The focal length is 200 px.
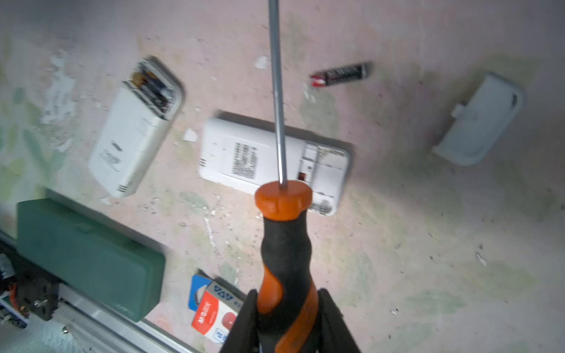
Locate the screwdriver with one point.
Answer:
(285,232)

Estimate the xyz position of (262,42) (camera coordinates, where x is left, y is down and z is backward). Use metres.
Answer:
(0.017, -0.106, -0.177)

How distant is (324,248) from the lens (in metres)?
0.183

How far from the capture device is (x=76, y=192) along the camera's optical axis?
0.846 feet

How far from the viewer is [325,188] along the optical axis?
0.162m

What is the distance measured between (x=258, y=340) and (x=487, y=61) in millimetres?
207

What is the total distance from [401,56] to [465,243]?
142 mm

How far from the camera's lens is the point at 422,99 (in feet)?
0.495

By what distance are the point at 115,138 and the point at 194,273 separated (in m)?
0.155

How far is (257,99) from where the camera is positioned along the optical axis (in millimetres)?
183

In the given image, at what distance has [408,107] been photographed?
0.505 ft

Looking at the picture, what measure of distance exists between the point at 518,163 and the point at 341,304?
16.9 centimetres

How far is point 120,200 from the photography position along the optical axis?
0.241 meters

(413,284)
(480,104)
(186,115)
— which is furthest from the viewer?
(186,115)

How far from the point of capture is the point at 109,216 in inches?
9.79

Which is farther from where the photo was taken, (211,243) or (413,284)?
(211,243)

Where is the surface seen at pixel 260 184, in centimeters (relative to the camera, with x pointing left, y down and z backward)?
(1.9, 0.7, -17.4)

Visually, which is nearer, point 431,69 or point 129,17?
point 431,69
